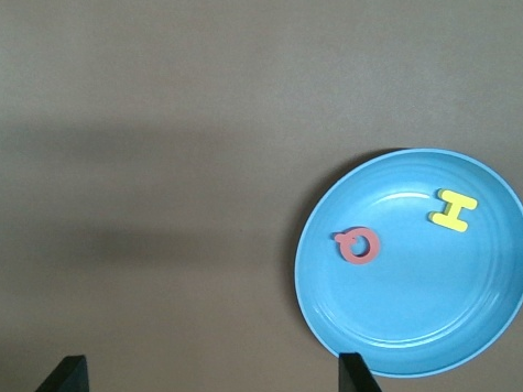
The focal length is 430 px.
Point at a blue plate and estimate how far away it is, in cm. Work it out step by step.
Position in the image: (424, 306)
Opposite edges: (414, 149), (414, 376)
Span in pixels = 376 − 149 = 227 px
Physical span ≈ 19.5 cm
Depth = focal length × physical span / span in pixels = 430 × 19.5 / 227 = 36.9 cm
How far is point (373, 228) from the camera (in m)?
0.360
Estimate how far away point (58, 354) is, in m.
0.385
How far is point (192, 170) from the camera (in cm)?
35.5
